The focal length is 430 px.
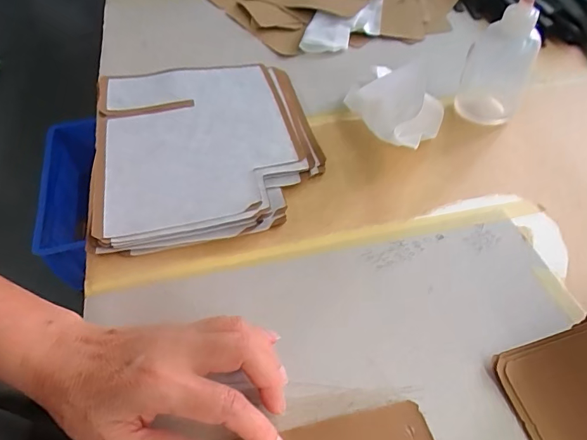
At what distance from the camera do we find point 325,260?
355 mm

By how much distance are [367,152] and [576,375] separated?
263 millimetres

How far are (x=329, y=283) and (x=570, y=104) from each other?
35.9 centimetres

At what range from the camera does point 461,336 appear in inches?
12.43

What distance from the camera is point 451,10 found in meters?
0.64

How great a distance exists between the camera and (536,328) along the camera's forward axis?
31.8 cm

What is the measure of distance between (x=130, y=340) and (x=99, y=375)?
0.081 feet

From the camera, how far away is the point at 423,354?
0.31 meters

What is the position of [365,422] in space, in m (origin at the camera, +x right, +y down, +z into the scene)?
(0.045, 0.128, 0.271)

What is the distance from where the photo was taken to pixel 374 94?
44.6 cm

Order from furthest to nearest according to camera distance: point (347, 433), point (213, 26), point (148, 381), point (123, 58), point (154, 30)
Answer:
point (123, 58) → point (154, 30) → point (213, 26) → point (347, 433) → point (148, 381)

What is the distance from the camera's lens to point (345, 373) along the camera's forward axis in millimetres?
296

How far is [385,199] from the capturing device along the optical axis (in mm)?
398

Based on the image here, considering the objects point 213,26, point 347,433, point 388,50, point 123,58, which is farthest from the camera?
point 123,58

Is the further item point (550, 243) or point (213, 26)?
point (213, 26)

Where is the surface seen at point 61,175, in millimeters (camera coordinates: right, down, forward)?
(-701, -133, 1296)

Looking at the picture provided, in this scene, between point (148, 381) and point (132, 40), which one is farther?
point (132, 40)

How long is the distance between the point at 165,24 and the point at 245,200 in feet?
1.87

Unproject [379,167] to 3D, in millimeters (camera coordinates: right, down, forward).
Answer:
(86, -52, 428)

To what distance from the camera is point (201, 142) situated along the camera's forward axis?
42.8 cm

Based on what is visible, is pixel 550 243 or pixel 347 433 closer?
pixel 347 433

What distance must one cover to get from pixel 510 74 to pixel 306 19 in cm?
28.5

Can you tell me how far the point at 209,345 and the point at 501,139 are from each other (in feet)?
1.22
